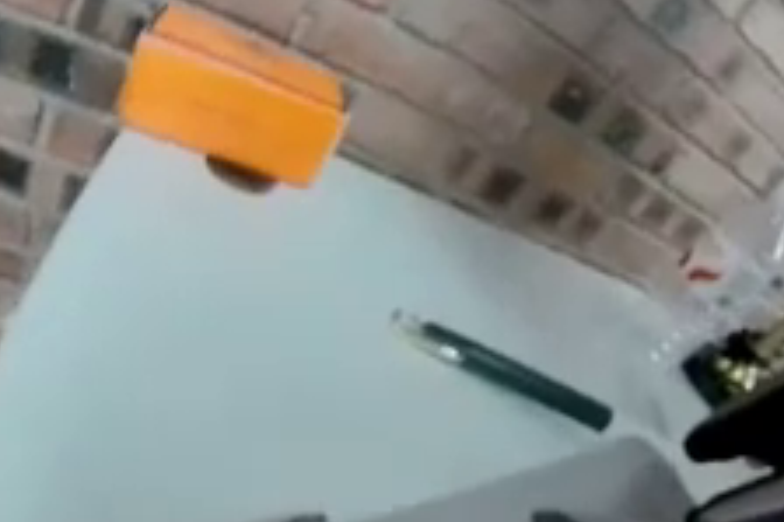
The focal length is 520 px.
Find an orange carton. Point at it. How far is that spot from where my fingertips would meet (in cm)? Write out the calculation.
Where the fingertips would meet: pixel (449, 508), depth: about 11.0 cm
Orange carton: pixel (208, 89), depth: about 34.2 cm
Ahead = object depth - fingertip depth = 34.2 - 11.0 = 23.2 cm
Right of the fingertips: about -15.0 cm
Down from the fingertips: about -17.7 cm
Total distance = sqrt(ahead^2 + right^2 + down^2) = sqrt(23.2^2 + (-15.0)^2 + (-17.7)^2) = 32.8 cm
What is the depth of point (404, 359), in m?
0.329
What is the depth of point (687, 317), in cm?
44.2
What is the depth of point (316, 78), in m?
0.397
